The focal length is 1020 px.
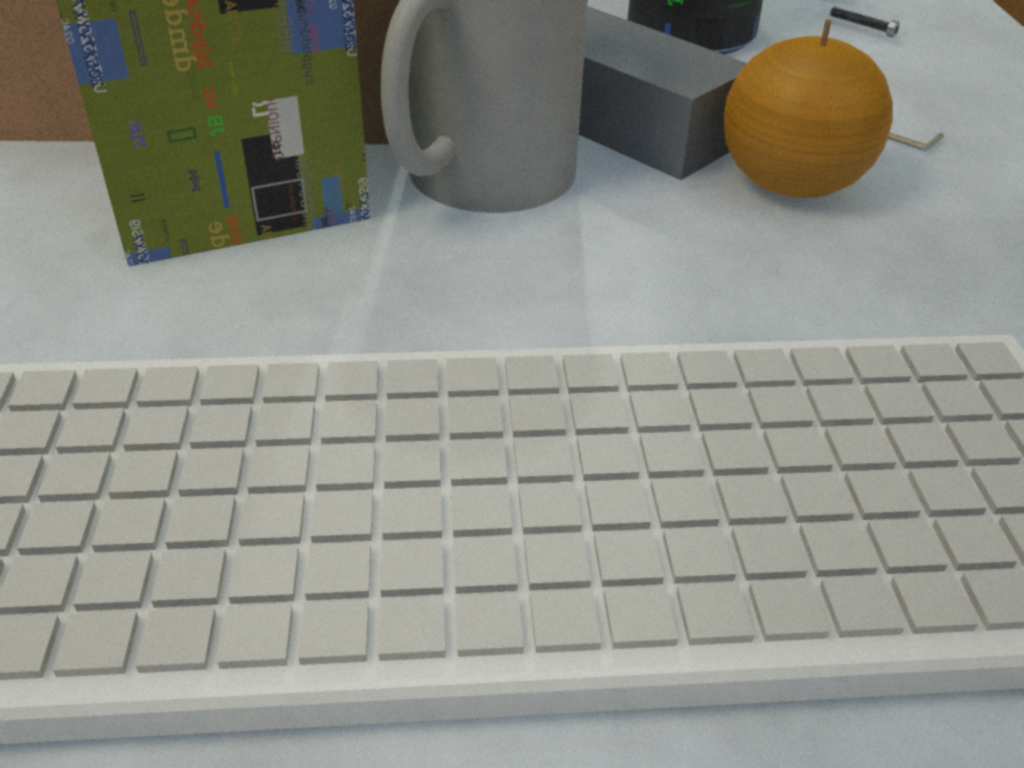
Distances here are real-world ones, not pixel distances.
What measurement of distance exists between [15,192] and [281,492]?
237 mm

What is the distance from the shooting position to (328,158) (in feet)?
1.307

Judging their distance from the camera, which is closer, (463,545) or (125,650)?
(125,650)

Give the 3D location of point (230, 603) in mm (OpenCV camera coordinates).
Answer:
(-71, 56, 257)

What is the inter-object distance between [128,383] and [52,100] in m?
0.209

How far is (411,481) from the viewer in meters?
0.287

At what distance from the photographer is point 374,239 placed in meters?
0.412

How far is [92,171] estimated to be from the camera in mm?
449

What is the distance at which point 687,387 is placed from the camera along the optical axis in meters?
0.323

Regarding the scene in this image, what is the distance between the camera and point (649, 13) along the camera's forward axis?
0.552 m

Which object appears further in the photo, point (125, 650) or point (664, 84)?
point (664, 84)

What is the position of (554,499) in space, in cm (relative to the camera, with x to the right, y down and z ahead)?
(1.2, 3.2, 28.3)

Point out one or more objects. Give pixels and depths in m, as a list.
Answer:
- block (654, 95): 0.442 m

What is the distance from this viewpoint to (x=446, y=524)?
10.98 inches

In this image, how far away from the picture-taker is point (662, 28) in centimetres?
55.1

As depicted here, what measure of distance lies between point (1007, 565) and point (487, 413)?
0.150 metres

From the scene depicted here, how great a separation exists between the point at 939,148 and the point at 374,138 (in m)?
0.267

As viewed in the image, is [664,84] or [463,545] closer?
[463,545]
